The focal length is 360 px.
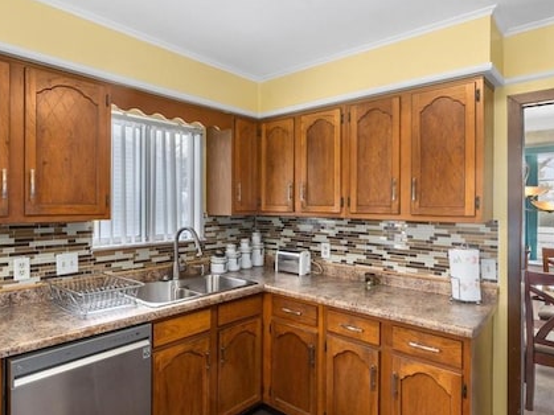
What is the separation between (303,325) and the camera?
233cm

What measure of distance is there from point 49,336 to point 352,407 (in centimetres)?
168

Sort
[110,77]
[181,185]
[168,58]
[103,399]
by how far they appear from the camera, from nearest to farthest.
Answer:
[103,399] < [110,77] < [168,58] < [181,185]

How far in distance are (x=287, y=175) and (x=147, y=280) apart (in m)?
1.31

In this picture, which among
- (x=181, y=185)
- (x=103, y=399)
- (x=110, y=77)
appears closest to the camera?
(x=103, y=399)

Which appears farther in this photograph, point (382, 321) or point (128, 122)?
point (128, 122)

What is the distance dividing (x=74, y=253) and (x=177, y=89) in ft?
4.07

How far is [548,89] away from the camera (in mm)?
2159

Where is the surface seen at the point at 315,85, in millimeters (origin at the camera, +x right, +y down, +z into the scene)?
(264, -888, 2690)

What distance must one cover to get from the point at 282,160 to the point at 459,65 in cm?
129

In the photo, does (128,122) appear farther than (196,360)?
Yes

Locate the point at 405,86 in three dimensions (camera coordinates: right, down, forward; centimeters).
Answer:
(75, -72, 226)

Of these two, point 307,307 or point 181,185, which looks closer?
point 307,307

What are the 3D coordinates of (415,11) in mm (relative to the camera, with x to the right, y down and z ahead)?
(721, -1038, 2023)

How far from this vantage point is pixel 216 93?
8.67 feet

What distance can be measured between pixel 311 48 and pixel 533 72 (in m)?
1.27

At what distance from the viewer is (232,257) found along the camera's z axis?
292 centimetres

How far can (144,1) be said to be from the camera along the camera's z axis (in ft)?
5.97

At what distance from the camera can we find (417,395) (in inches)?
74.8

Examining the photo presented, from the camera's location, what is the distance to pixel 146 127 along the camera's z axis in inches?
101

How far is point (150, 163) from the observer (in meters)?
2.59

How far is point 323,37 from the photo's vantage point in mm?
2319

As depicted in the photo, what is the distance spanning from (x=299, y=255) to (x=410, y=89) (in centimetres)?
136
